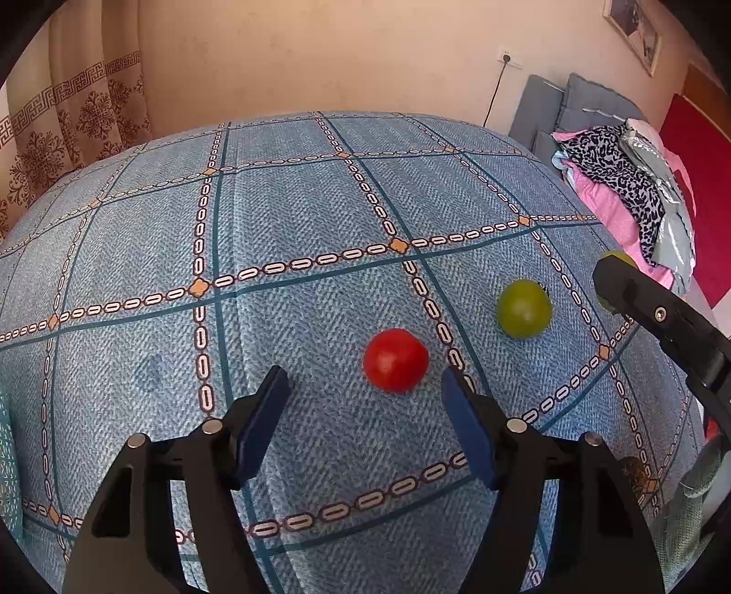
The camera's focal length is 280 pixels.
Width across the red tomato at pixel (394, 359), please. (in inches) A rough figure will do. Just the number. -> 1
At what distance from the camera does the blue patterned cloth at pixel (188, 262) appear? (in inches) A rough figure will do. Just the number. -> 6
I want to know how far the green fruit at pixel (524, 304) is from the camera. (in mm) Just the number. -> 137
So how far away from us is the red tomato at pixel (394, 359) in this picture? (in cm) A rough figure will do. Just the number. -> 11
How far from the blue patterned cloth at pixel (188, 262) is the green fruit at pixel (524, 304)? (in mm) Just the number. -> 199
